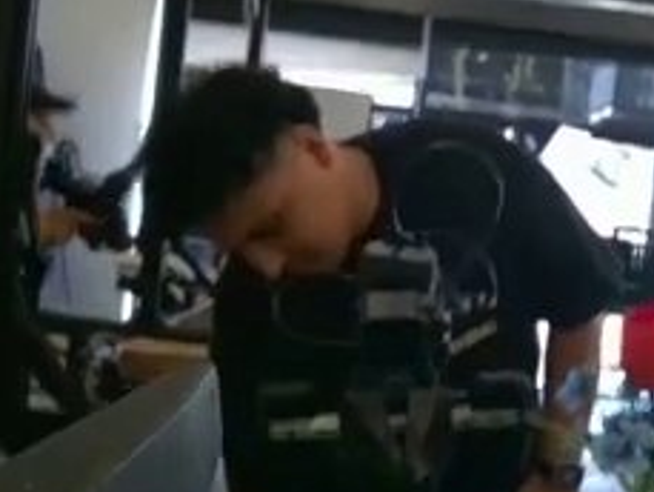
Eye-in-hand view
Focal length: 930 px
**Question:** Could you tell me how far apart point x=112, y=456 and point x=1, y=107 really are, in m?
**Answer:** ~0.801 meters

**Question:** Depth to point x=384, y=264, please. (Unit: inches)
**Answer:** ~26.3 inches

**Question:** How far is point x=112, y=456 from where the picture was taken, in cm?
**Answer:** ~8.2 centimeters

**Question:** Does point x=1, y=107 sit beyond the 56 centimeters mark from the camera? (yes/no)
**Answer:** yes

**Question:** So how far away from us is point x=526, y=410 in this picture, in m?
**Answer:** ~0.635 meters

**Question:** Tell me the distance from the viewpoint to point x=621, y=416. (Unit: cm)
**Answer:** ~53.1 centimeters

